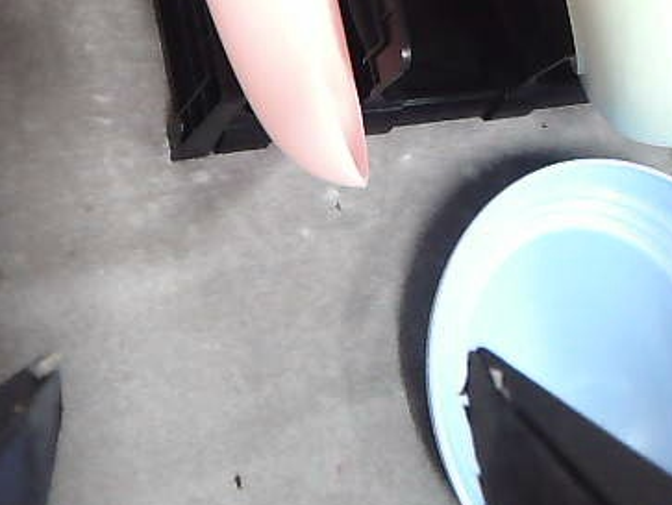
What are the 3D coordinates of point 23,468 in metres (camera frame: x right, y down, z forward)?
(-0.039, 0.027, 0.105)

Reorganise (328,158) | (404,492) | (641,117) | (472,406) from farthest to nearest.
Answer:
(404,492) → (641,117) → (328,158) → (472,406)

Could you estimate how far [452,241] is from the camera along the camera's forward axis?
1.302ft

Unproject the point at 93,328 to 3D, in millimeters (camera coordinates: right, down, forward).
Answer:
(-95, 30, 326)

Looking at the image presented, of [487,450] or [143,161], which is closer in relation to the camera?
[487,450]

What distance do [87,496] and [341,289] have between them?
0.433 feet

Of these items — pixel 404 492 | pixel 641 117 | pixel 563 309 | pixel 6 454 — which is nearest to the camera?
pixel 6 454

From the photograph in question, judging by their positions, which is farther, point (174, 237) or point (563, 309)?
point (563, 309)

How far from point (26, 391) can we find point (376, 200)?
0.286 metres

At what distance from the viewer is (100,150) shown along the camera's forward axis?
338 millimetres

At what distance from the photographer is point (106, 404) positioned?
1.062 feet

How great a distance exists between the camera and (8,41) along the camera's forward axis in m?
0.330

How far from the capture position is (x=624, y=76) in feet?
0.978

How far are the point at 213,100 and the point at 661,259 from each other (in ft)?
0.816

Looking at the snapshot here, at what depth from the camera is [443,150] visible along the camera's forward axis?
1.323ft

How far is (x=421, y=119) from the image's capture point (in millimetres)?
394

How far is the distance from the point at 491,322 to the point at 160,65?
0.187m

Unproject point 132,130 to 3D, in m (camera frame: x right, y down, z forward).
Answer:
(-0.085, -0.051, 0.344)

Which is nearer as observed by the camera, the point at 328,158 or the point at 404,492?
the point at 328,158

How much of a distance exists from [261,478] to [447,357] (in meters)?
0.094

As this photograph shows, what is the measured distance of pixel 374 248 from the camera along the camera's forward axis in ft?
1.246

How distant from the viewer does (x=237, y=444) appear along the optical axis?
341 mm

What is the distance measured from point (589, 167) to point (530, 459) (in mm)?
312
